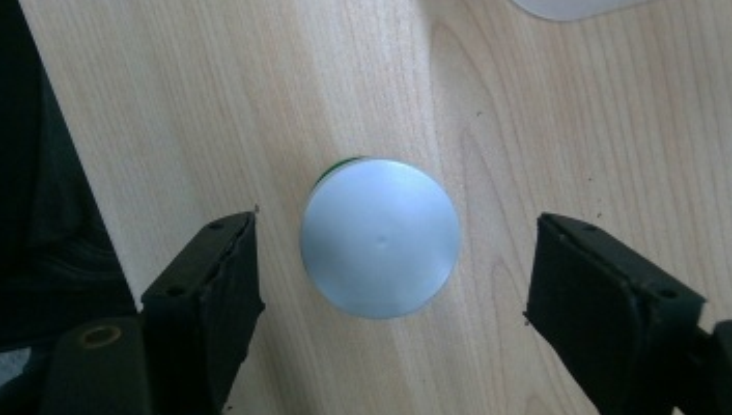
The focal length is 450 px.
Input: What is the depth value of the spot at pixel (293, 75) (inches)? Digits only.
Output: 6.2
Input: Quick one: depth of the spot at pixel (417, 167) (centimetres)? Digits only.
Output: 16.6
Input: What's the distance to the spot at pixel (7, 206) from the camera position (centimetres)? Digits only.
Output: 24.7
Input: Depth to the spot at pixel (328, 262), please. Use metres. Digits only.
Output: 0.113
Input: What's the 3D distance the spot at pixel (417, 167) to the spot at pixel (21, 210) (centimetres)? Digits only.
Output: 23.6
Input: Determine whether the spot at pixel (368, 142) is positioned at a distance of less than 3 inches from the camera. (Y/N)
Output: N
